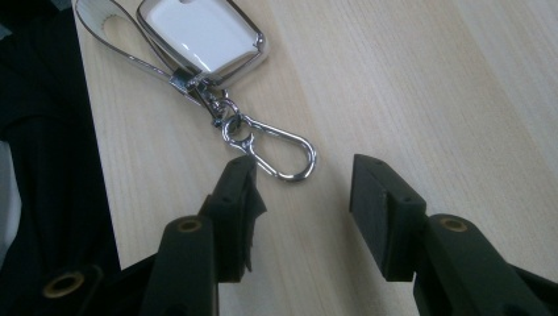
### Give the 3D distance separating the spot at (165, 125) and the white key fob at (198, 33).
That's roughly 0.048 m.

### is there a metal carabiner clip here
Yes

